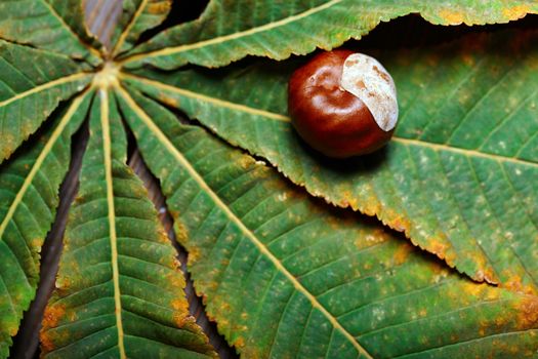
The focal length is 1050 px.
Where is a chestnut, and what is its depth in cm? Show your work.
Pixel: (343, 104)
Edges: (292, 74), (392, 131)
Size in the image = sqrt((392 - 292)**2 + (131 - 74)**2) = 115 px
True size ~ 3.1 cm
Distance from the camera = focal length * true size / size in the image = 1050 * 3.1 / 115 = 28.3 cm
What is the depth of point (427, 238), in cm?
28.8
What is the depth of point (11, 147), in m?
0.288
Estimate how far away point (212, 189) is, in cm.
29.4
